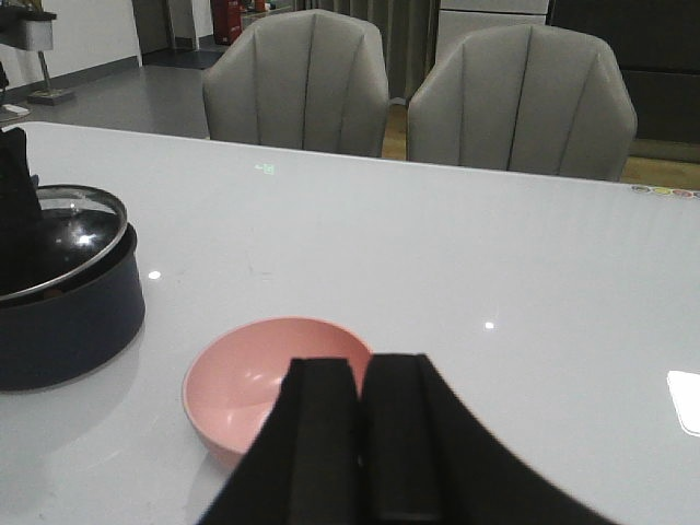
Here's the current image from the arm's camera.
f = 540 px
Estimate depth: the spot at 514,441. It's 39.9 centimeters away.
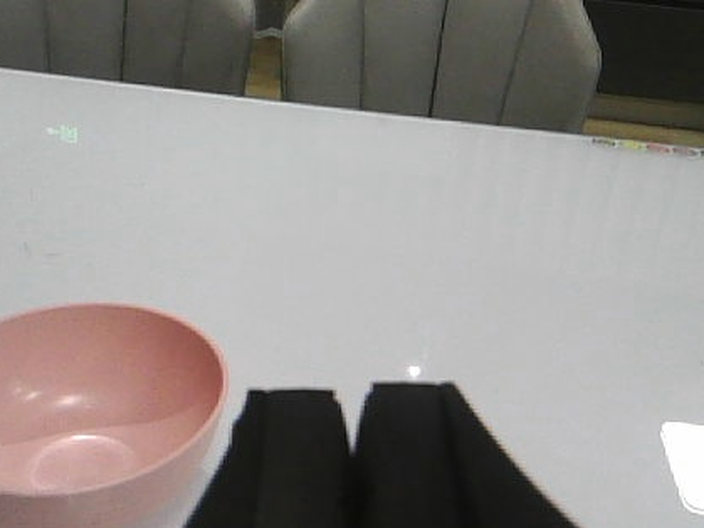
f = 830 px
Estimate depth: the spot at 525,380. It's 50.1 centimeters away.
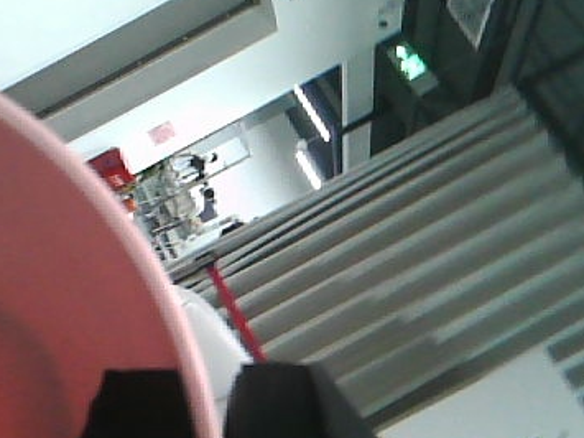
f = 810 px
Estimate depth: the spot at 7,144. It's 12.5 centimeters away.
